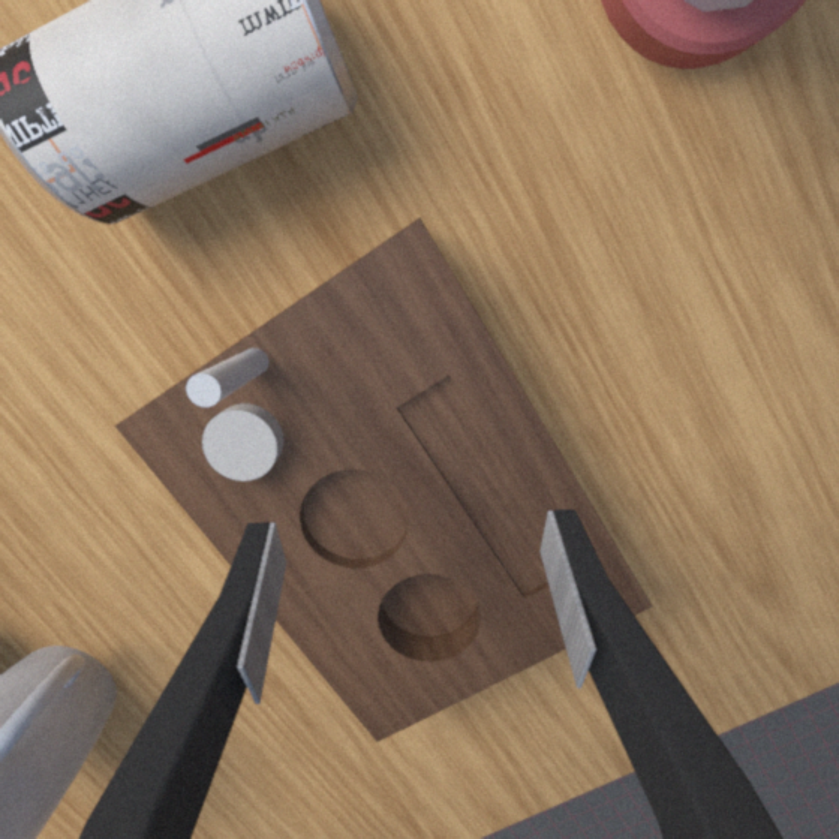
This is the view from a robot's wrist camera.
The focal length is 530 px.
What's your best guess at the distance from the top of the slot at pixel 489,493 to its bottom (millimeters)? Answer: 4 millimeters.
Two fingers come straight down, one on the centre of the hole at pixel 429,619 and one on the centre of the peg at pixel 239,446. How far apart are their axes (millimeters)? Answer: 121 millimeters.
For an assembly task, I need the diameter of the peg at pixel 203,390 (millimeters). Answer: 11 millimeters.
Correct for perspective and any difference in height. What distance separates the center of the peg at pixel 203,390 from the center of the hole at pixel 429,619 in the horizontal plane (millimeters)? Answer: 145 millimeters.
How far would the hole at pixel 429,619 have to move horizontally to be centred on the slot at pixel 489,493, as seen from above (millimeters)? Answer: 71 millimeters.
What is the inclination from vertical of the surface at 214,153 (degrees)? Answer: 22°.
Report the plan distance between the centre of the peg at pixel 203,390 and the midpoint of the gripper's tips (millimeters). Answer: 75 millimeters.
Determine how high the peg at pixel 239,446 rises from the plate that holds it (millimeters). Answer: 11 millimeters.
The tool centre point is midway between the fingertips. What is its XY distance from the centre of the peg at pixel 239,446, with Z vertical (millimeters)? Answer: 75 millimeters.
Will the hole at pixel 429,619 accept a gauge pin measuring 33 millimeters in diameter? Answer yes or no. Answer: Yes.
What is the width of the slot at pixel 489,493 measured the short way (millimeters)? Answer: 27 millimeters.
